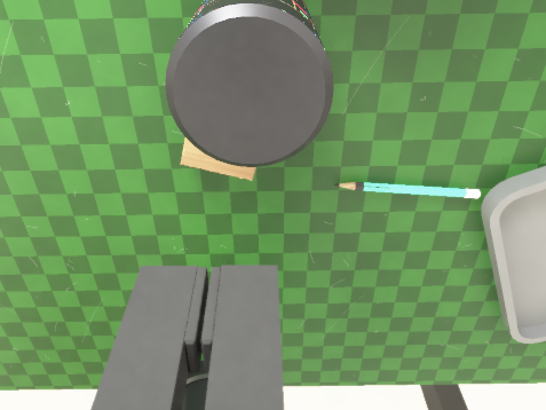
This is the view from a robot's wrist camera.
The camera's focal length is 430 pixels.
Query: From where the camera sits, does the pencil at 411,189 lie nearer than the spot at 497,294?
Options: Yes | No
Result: Yes
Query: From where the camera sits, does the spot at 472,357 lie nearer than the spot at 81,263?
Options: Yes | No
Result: No
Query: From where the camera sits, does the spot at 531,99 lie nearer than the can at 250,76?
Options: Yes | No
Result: No
